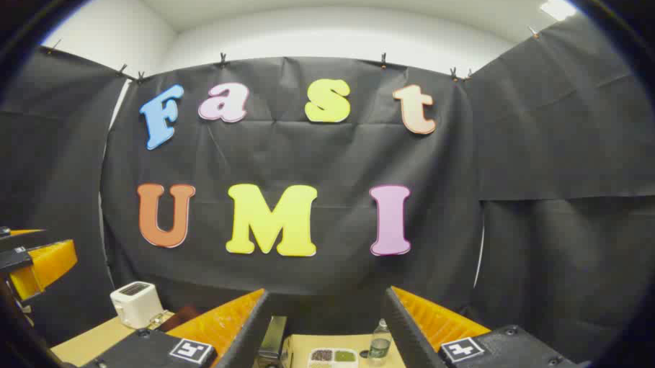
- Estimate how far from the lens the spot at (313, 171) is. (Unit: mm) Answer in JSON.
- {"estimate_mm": 885}
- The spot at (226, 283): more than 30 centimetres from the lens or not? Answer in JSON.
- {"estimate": true}
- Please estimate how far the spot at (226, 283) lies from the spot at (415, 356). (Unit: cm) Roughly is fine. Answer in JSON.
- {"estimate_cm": 90}
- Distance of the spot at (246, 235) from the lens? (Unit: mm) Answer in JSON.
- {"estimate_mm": 820}
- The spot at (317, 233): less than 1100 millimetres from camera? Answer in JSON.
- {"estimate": true}
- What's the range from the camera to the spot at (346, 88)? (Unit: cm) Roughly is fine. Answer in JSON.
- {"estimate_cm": 95}
